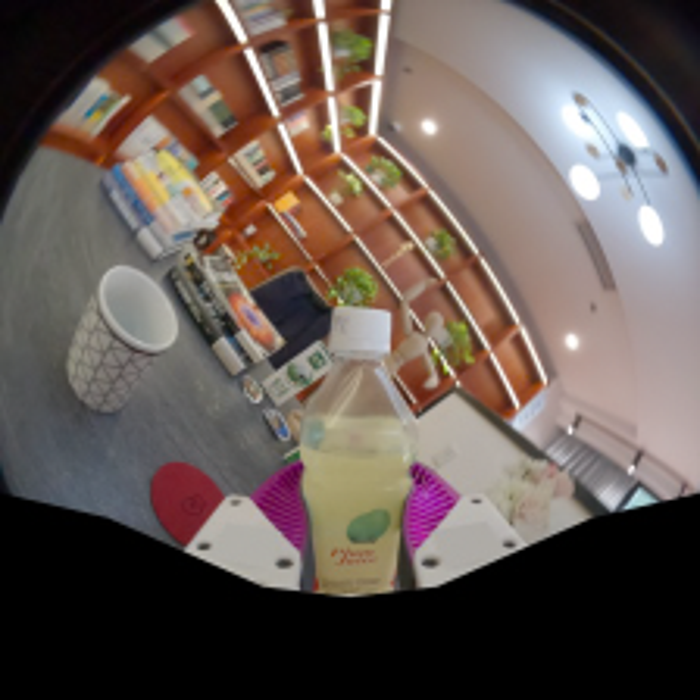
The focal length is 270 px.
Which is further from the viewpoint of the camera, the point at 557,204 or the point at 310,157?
the point at 310,157

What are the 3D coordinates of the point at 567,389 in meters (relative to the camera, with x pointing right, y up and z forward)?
(2.571, -0.484, 2.459)

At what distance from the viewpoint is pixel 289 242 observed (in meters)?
2.342

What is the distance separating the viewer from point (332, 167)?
221.2 cm

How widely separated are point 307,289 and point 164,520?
96.4 centimetres

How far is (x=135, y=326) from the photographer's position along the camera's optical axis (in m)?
0.170

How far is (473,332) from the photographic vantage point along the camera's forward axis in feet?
8.100

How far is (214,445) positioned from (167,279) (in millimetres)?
282

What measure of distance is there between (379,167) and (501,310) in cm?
184.1

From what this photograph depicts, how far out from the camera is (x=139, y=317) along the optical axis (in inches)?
6.72

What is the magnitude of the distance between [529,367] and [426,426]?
206.1cm

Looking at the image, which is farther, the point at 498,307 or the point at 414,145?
the point at 498,307

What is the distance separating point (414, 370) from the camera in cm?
253.0

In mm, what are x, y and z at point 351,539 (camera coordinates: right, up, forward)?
(0, -86, 101)

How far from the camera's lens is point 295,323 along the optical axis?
39.57 inches

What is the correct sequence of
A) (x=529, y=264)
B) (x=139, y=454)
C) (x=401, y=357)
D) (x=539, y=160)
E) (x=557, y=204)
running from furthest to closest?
(x=529, y=264), (x=557, y=204), (x=539, y=160), (x=401, y=357), (x=139, y=454)

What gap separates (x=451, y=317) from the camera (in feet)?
8.099

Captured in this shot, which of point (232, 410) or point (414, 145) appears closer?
point (232, 410)

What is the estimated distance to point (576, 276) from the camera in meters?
1.550

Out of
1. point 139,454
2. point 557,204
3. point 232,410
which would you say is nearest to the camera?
point 139,454

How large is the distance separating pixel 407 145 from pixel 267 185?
1.430 metres

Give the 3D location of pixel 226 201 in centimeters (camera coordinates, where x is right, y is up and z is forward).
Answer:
(-110.4, 129.6, 196.8)

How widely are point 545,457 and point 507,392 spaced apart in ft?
7.663
